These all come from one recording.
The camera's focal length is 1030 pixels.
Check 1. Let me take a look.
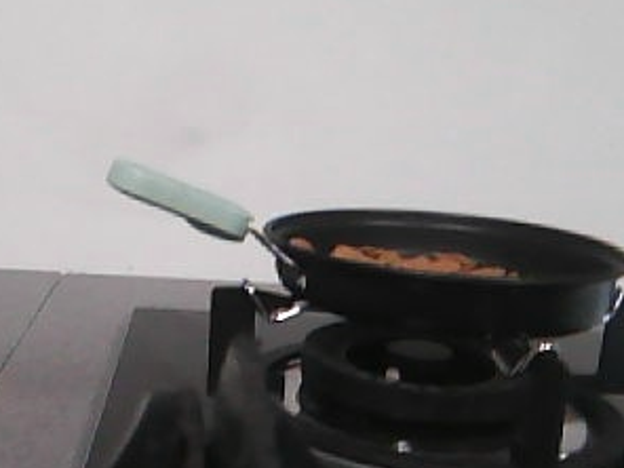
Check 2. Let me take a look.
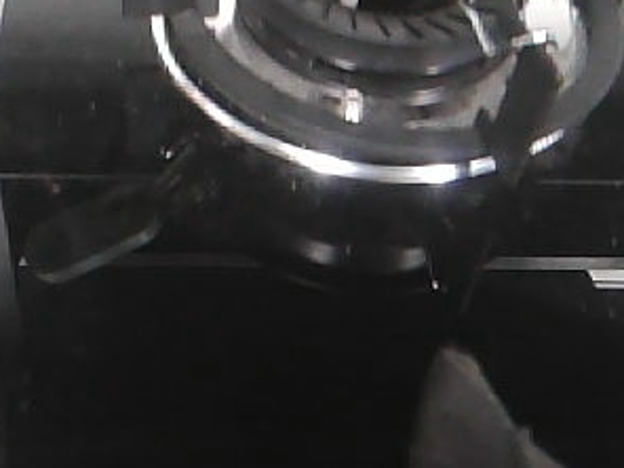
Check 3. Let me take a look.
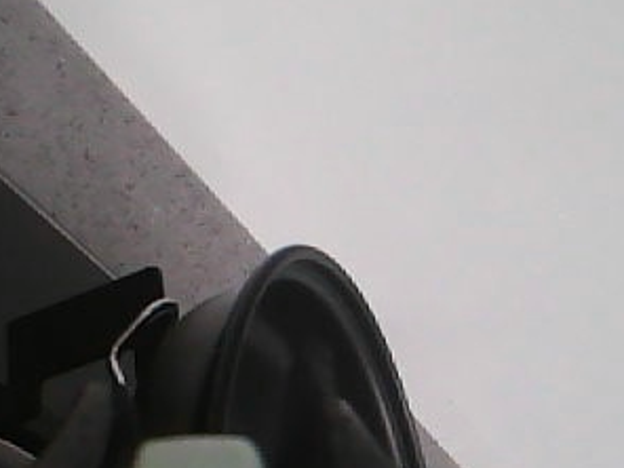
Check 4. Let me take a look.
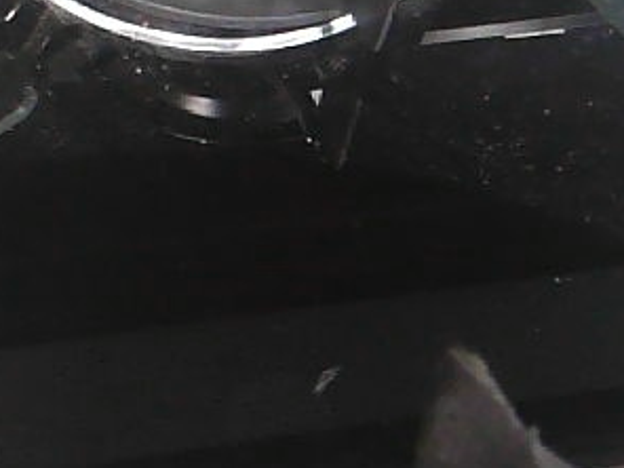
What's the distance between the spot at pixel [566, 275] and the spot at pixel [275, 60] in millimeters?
approx. 109 millimetres
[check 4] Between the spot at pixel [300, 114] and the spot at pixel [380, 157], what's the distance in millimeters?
approx. 28 millimetres
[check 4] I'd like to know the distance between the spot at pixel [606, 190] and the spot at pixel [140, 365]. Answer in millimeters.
approx. 150 millimetres
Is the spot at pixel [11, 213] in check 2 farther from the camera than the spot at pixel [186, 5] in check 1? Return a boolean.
false
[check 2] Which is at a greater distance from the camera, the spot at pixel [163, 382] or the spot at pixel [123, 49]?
the spot at pixel [123, 49]
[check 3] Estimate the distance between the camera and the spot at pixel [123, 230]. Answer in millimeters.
approx. 397 millimetres
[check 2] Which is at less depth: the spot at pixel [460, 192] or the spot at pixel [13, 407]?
the spot at pixel [13, 407]
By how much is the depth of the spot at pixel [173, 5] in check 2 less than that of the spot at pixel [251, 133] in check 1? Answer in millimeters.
363 millimetres
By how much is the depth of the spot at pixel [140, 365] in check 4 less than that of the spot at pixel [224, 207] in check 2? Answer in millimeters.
75 millimetres
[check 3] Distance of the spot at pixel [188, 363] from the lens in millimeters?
approx. 169 millimetres
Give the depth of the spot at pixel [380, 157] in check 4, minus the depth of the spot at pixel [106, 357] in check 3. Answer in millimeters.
63 millimetres
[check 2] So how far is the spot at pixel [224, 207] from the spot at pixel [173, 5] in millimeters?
approx. 83 millimetres
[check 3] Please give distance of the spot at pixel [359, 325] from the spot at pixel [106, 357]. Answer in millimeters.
approx. 63 millimetres
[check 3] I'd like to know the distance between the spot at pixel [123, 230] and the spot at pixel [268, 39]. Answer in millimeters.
approx. 98 millimetres
